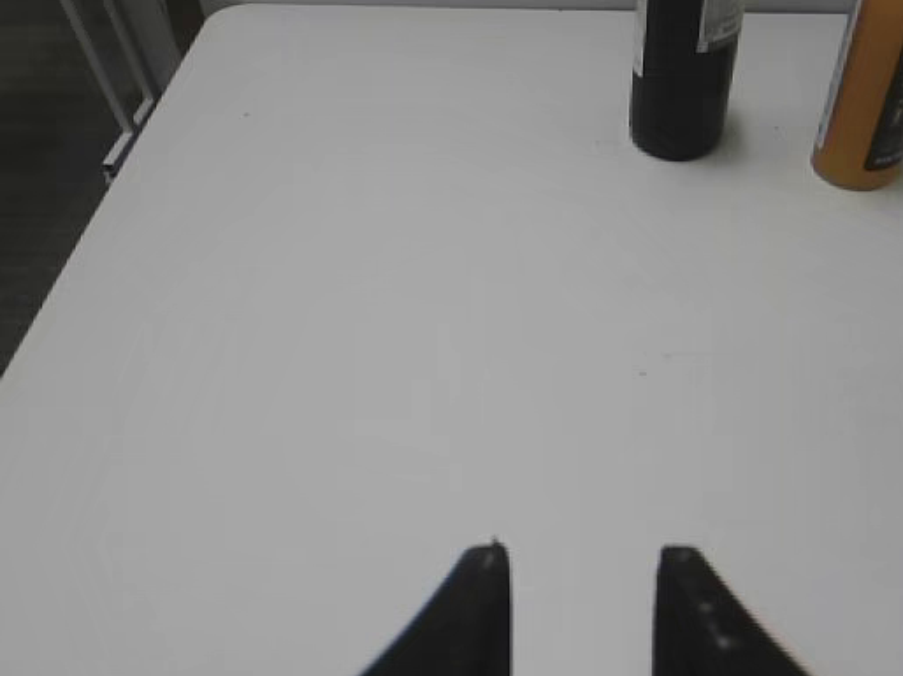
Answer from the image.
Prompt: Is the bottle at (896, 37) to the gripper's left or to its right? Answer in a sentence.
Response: The bottle at (896, 37) is positioned to the gripper's right.

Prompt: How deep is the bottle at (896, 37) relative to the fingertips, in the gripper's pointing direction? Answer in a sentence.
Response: Projected onto the approach axis, the distance from the fingertips to the bottle at (896, 37) comes to 39.0cm.

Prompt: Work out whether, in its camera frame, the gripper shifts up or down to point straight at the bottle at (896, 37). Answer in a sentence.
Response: The gripper, to aim squarely at the bottle at (896, 37), must move in the image up.

